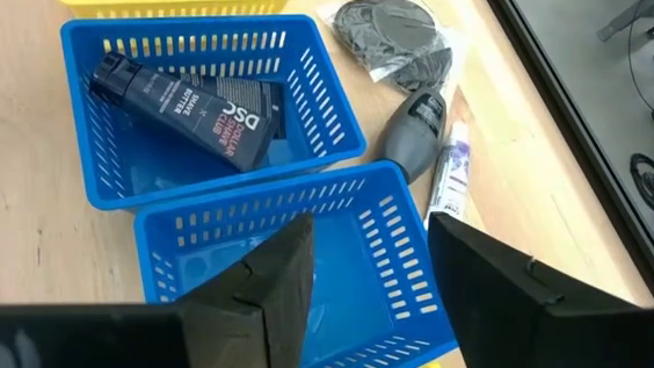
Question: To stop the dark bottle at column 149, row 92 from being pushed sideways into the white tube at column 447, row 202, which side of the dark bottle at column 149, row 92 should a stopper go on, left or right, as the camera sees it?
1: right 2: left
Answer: 1: right

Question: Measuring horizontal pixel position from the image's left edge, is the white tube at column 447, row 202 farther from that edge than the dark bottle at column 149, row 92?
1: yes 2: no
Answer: 1: yes

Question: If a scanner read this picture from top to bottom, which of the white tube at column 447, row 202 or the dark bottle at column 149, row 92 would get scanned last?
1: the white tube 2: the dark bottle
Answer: 1: the white tube

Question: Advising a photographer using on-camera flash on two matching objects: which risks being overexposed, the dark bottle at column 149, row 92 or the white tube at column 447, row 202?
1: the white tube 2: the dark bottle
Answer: 2: the dark bottle

